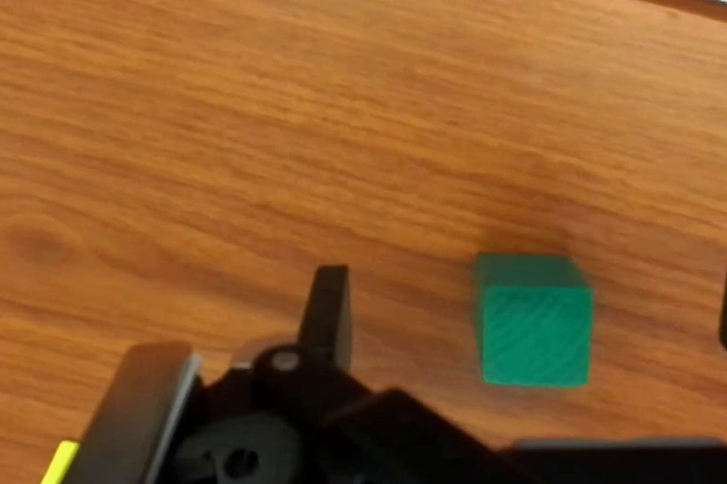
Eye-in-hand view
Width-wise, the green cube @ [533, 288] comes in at 3.3 cm.
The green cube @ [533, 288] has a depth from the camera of 19.4 cm.
